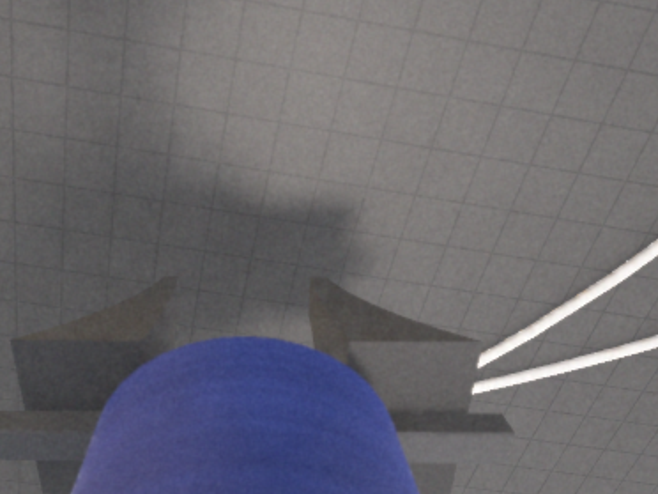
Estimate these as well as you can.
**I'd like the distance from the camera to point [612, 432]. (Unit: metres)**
Roughly 0.240 m.

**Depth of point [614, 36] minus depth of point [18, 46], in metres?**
Roughly 0.036 m.

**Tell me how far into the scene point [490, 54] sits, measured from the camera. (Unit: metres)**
Roughly 0.144 m.

